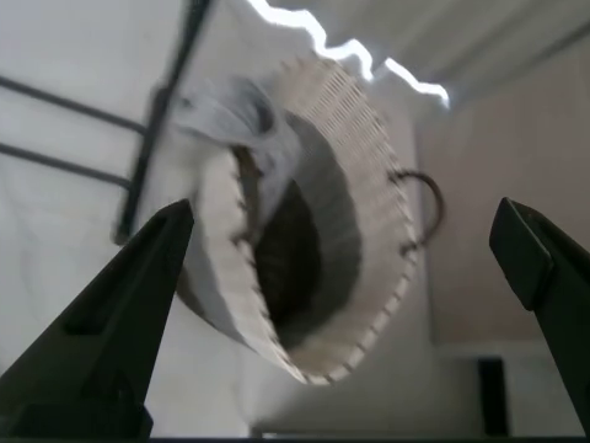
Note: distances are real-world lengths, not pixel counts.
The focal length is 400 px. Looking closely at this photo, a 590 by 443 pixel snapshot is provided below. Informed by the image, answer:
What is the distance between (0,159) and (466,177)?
1.21m

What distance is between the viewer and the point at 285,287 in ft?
3.16

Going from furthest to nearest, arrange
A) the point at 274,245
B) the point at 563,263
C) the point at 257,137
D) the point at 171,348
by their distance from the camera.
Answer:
the point at 274,245 → the point at 171,348 → the point at 257,137 → the point at 563,263

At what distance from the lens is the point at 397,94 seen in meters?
1.47

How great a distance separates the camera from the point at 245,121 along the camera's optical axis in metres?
0.51

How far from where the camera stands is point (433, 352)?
119.1 cm

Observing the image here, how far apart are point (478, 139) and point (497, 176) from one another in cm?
15.3

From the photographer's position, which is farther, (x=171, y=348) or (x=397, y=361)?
(x=397, y=361)

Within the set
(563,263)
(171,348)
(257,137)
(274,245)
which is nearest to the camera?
(563,263)

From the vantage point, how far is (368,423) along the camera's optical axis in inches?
40.90

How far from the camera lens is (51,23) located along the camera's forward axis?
93.4 centimetres

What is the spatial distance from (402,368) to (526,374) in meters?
0.37

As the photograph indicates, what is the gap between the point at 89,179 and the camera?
881 millimetres

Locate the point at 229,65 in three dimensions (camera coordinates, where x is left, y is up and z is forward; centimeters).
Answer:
(18.6, 44.5, 113.9)

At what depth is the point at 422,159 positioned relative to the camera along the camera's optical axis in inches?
54.92

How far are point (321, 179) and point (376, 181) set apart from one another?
0.562 feet

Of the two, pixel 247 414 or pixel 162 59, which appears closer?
pixel 247 414

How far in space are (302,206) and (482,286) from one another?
0.58m

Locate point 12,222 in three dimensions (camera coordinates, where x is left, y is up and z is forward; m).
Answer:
(0.553, -0.001, 0.795)

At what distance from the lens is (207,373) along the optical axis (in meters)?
0.90

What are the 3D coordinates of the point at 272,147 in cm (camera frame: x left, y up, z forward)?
(2.6, 8.8, 47.3)

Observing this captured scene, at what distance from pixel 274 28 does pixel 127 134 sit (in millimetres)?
612
